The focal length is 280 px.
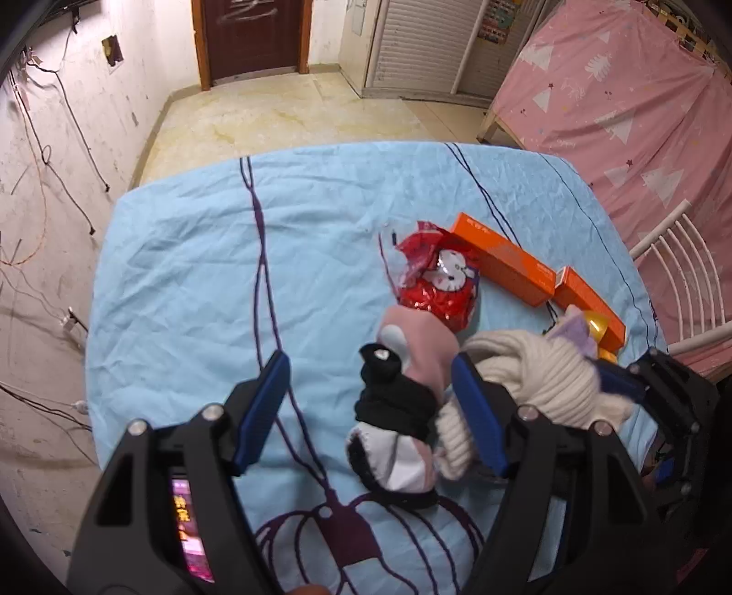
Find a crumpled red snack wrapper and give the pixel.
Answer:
[434, 278]

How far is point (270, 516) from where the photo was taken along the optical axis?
10.7 cm

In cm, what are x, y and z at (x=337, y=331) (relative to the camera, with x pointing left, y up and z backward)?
(1.9, -2.4, -16.2)

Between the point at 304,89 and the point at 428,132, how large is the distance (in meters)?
0.981

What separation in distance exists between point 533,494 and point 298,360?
13.1 cm

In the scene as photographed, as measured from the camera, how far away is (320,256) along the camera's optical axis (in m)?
0.182

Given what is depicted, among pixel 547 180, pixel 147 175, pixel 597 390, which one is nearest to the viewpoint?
pixel 597 390

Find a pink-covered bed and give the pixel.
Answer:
[617, 115]

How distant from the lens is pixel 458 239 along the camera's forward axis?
18.1cm

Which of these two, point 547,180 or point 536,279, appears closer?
point 536,279

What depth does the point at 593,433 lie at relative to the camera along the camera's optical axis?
0.192 feet

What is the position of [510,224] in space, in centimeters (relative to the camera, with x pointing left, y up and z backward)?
(-12.7, 5.8, -23.0)

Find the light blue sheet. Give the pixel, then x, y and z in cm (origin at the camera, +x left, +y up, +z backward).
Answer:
[183, 275], at (12.4, 0.9, -15.8)

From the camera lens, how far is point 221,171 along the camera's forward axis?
0.202 m

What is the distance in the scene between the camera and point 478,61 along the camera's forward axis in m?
1.553

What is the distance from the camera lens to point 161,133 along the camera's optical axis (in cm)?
128.3

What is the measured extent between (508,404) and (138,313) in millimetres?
210

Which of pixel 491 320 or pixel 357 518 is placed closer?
pixel 357 518

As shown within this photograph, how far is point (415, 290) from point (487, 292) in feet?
0.222

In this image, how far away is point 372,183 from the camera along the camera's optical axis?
0.219 m
